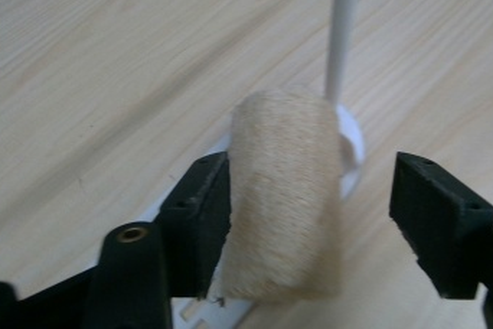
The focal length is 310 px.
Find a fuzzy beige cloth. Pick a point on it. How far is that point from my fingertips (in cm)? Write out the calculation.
Where the fingertips would meet: at (310, 176), depth ~ 11.4 cm
Fuzzy beige cloth: at (280, 250), depth ~ 11.9 cm
Ahead = object depth - fingertip depth = 11.9 - 11.4 = 0.5 cm
Right of the fingertips ~ -1.1 cm
Down from the fingertips ~ 2.8 cm
Total distance = sqrt(ahead**2 + right**2 + down**2) = sqrt(0.5**2 + (-1.1)**2 + 2.8**2) = 3.0 cm
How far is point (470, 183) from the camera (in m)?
0.16
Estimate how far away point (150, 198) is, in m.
0.17
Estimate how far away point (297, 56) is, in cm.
19.8
